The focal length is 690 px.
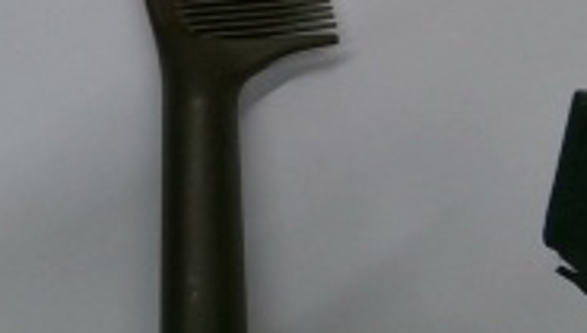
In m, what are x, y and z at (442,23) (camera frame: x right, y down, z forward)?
(0.037, -0.037, 0.181)

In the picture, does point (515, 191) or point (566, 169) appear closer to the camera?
point (566, 169)

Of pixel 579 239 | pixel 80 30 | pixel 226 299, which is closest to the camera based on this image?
pixel 579 239

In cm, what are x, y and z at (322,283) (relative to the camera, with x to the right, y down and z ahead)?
(0.6, 2.6, 16.1)

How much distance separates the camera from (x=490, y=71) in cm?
17.6

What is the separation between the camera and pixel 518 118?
0.171 meters

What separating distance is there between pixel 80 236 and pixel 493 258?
0.315 feet

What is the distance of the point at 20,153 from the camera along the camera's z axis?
0.580 ft

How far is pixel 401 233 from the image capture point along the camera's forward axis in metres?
0.164

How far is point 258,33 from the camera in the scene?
0.580ft

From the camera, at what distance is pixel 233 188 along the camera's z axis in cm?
16.1

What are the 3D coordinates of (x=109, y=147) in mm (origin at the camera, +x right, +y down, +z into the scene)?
(-48, -5, 176)

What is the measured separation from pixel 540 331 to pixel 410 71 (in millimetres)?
65

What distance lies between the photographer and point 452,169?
168mm

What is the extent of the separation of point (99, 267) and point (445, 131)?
89 millimetres

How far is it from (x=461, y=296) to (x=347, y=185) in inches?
1.35

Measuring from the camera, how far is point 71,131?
17.8cm

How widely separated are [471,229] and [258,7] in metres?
0.075

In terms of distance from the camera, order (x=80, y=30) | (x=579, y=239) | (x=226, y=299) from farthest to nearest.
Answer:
(x=80, y=30) → (x=226, y=299) → (x=579, y=239)

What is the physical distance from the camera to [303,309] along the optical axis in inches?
6.29

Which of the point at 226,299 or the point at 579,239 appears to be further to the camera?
the point at 226,299

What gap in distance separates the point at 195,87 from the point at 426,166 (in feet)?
0.190

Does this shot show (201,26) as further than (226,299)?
Yes
